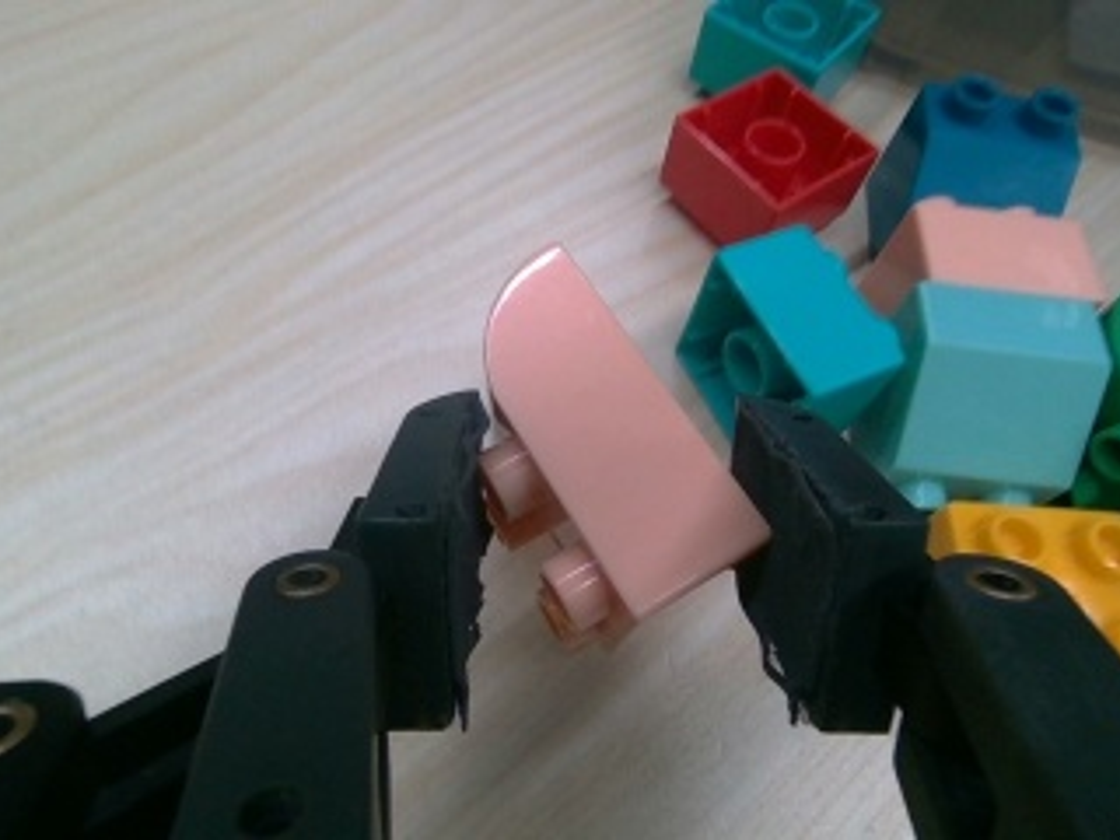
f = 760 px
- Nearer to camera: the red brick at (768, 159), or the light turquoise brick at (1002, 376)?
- the light turquoise brick
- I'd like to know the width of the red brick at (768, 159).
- 0.04 m
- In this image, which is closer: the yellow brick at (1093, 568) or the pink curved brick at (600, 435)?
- the pink curved brick
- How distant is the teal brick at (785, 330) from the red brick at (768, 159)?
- 0.05 m
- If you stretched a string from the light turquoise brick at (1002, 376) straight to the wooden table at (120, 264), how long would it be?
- 0.17 m
